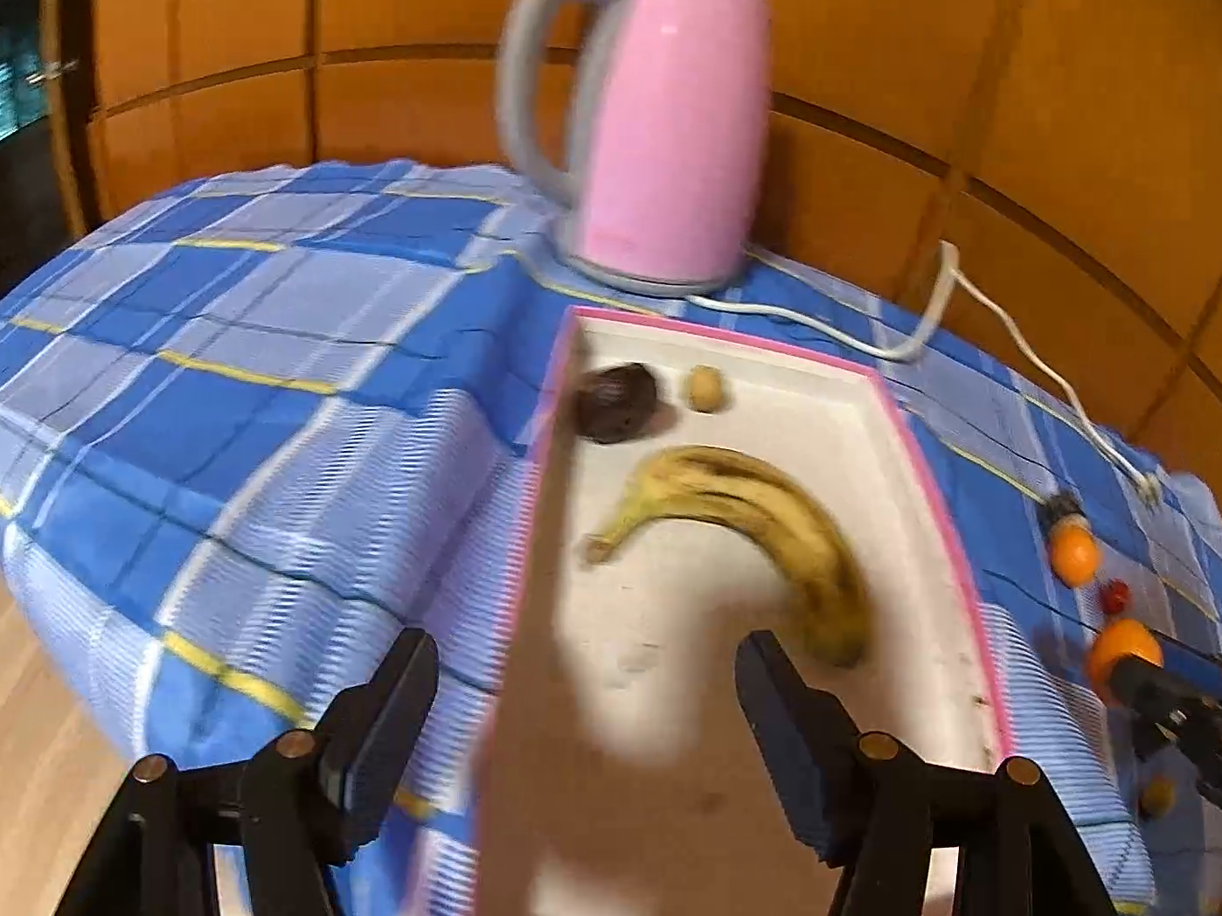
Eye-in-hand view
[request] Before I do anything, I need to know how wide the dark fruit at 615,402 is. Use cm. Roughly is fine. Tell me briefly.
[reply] Looks like 4 centimetres.
